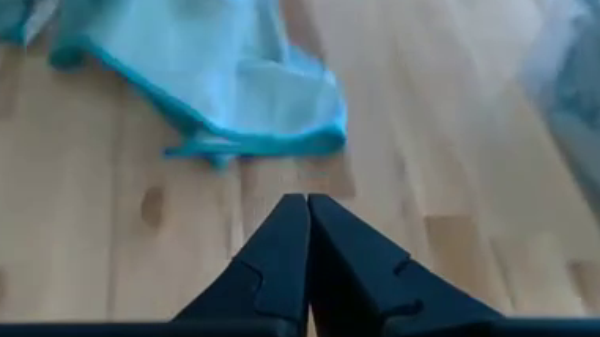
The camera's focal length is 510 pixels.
If you measured from the camera, would the point at (76, 166) or the point at (35, 304) be closer?
=> point at (35, 304)
Where along the depth axis is the point at (219, 183), counting from the camera in centimeters?
=> 39.2
For this image, determine the depth of the point at (229, 227). Measure in centimeters.
=> 37.4
